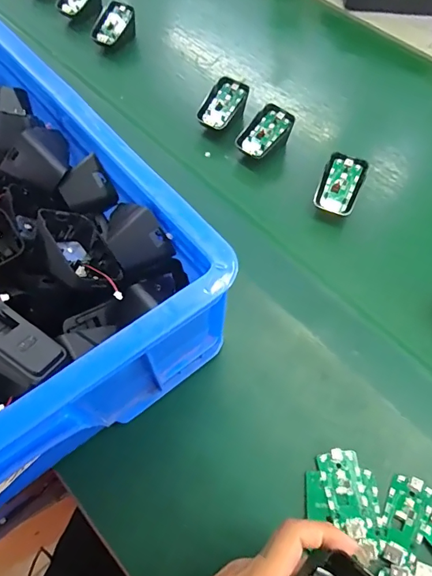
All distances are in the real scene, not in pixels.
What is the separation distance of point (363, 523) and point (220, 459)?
12.2cm

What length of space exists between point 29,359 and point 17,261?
3.00 inches

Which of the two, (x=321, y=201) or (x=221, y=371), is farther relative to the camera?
(x=321, y=201)

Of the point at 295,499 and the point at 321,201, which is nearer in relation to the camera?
the point at 295,499

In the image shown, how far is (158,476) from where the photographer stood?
366 millimetres

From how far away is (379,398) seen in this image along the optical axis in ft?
1.260

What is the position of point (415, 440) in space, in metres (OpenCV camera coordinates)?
(0.170, 0.130, 0.365)

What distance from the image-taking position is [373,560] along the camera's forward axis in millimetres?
323

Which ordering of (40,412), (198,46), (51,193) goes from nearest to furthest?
(40,412)
(51,193)
(198,46)

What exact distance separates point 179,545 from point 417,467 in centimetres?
20.6

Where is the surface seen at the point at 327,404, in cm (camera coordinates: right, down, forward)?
(9.9, 10.4, 38.3)

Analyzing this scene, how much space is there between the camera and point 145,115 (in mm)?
572

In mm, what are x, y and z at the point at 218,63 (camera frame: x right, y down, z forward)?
(3, -326, 631)

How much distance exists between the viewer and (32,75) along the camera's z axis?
1.237 ft

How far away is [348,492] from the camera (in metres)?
0.342

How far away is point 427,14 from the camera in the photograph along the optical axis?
67.7cm

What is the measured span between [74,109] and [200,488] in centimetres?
33.5

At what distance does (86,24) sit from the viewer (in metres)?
0.668

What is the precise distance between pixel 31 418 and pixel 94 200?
0.186 meters

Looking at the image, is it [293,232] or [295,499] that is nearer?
[295,499]

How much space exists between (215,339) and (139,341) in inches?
5.42

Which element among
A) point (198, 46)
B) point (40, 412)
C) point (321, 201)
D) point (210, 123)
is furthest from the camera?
point (198, 46)

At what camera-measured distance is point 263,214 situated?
0.489 metres
